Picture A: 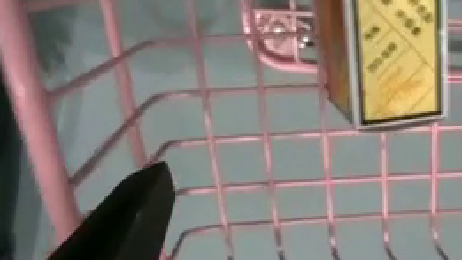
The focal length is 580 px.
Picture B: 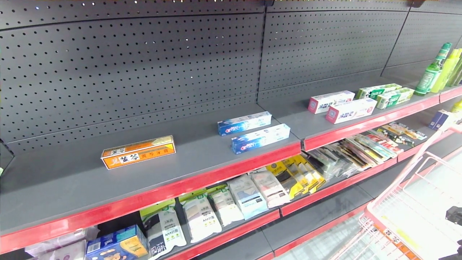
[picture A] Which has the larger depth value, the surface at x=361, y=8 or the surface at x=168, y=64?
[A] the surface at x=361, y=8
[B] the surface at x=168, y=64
[B]
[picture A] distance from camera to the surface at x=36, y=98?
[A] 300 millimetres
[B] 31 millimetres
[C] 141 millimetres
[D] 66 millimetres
[C]
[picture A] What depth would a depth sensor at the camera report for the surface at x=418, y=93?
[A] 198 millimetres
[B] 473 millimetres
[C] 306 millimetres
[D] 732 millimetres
[A]
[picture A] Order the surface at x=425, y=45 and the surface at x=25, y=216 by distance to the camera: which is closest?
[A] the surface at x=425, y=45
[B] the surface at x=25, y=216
[A]
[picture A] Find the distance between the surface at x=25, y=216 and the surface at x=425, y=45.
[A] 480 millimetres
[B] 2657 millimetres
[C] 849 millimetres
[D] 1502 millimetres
[C]
